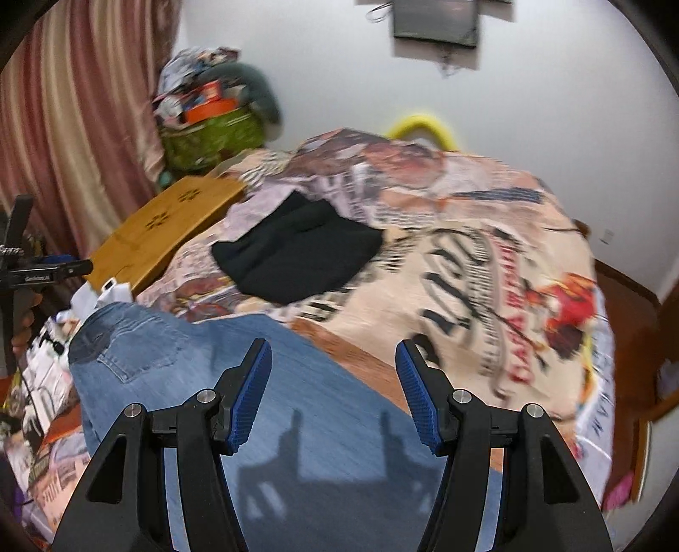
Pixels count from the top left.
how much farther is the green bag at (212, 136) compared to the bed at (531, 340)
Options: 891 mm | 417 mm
891 mm
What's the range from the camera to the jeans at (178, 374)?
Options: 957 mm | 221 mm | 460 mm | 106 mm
221 mm
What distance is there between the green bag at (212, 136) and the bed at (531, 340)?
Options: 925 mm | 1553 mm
1553 mm
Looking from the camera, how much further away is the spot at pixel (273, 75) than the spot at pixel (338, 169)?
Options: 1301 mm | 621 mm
621 mm
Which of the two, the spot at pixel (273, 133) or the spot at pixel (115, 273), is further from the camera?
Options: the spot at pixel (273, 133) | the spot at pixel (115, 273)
the spot at pixel (273, 133)
